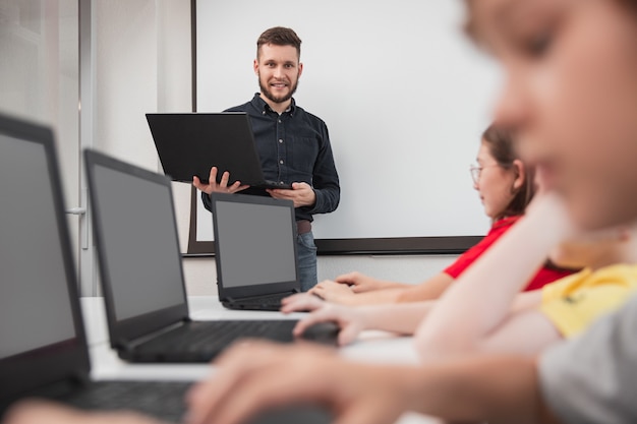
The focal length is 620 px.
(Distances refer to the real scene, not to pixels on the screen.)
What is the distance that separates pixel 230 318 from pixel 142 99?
7.04 feet

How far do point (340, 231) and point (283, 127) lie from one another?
59 cm

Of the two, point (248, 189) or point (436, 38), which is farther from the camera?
point (436, 38)

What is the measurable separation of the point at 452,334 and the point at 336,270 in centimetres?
222

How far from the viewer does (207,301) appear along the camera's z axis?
1841mm

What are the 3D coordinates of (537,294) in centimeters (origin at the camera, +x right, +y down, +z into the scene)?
(36, 14, 102)

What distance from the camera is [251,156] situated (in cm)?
207

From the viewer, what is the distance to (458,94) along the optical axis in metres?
2.99

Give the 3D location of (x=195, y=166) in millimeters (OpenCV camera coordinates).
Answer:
(-431, -161, 2182)

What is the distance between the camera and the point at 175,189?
125 inches

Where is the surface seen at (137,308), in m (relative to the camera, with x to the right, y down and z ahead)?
(-0.28, 0.15, 0.98)

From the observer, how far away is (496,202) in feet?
4.92

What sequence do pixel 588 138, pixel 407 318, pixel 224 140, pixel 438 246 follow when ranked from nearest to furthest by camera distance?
pixel 588 138, pixel 407 318, pixel 224 140, pixel 438 246

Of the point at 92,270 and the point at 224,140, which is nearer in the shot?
the point at 224,140

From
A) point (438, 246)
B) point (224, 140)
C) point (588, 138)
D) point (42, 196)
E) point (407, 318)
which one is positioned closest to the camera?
point (588, 138)

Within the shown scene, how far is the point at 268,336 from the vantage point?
103 centimetres

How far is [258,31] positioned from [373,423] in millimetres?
3027

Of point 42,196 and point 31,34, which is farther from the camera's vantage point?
point 31,34

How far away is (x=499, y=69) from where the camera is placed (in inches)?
15.5

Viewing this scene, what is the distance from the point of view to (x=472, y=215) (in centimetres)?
294

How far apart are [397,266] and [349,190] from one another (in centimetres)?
44

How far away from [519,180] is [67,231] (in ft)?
3.49

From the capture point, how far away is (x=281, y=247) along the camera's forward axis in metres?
1.81
